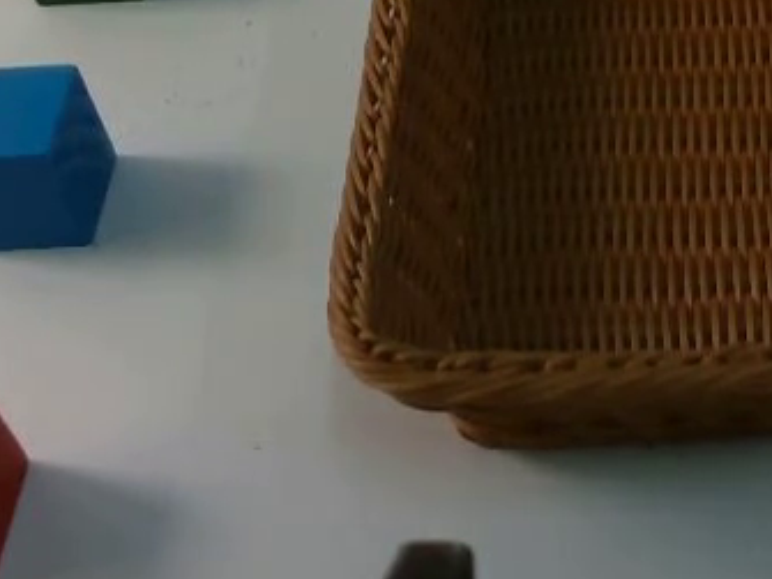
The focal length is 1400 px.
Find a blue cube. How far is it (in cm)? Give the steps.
Pixel: (14, 155)
Edge pixels: (9, 67), (20, 247)
Size in the image = sqrt((20 - 9)^2 + (247 - 67)^2) = 180 px
Physical size ≈ 6.8 cm
Depth = focal length * physical size / size in the image = 1400 * 6.8 / 180 = 52.9 cm
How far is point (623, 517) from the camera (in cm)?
44.3
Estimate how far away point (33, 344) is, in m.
0.513
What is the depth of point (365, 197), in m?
0.456
